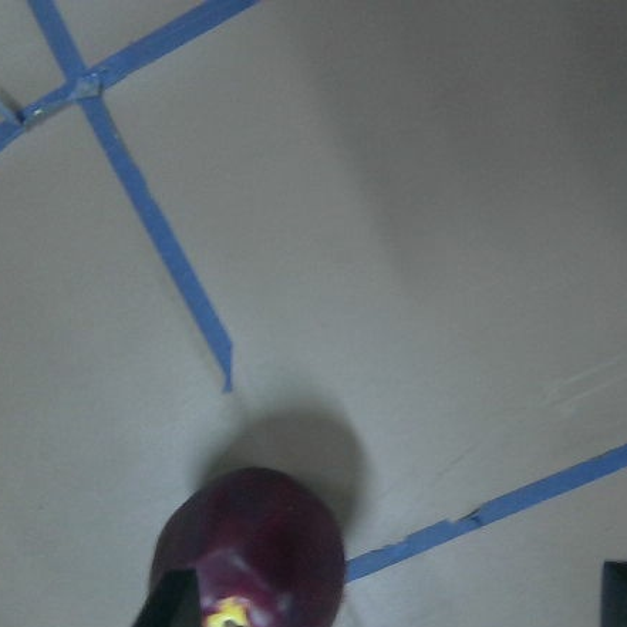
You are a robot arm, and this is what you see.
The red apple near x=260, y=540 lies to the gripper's left.
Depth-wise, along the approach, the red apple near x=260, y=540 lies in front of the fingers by 0.071 metres.
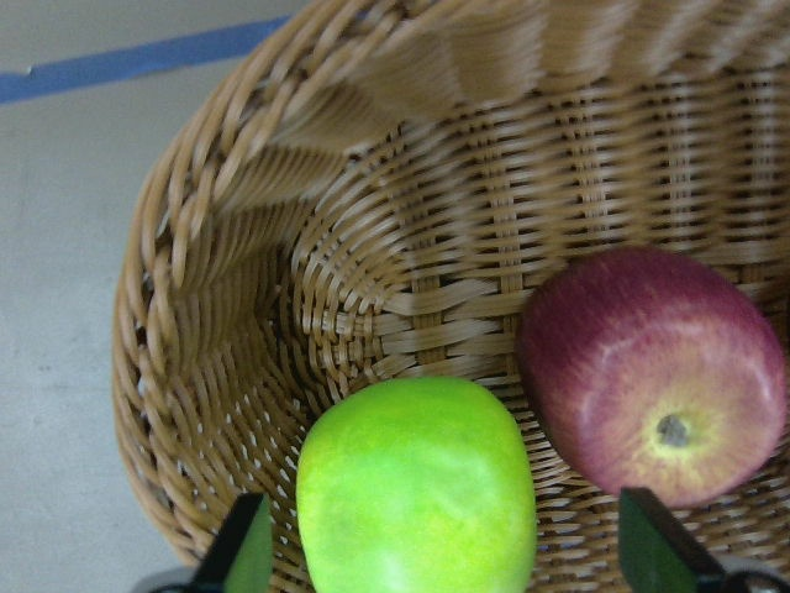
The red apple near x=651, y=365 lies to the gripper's right.
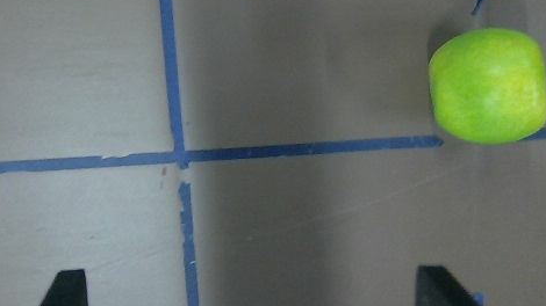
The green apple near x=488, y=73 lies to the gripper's right.
